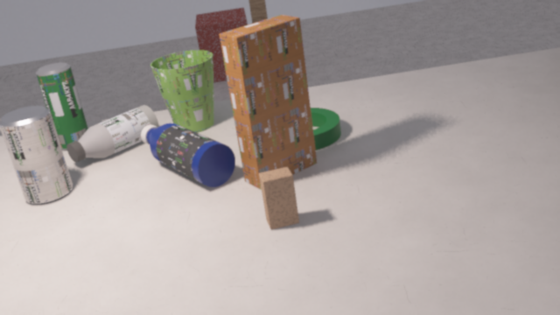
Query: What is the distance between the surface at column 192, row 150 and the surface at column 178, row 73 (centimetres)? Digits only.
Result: 18.5
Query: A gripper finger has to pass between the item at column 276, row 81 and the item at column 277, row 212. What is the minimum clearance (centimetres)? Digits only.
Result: 7.6
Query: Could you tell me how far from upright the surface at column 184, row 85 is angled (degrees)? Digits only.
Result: 8
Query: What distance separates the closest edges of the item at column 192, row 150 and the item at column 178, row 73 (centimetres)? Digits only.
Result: 5.1
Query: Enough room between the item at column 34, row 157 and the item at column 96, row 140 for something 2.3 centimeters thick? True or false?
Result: True
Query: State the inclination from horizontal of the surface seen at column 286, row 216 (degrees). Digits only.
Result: 90
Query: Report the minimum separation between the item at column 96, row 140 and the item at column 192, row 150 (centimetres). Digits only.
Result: 3.5
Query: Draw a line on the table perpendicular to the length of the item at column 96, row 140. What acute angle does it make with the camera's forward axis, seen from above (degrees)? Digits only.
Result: 46
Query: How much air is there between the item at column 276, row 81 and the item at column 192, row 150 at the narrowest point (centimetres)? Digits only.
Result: 1.9
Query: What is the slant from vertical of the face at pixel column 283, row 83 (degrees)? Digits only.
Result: 0
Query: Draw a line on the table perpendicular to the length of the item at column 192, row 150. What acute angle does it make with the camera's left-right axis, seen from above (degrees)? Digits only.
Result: 36
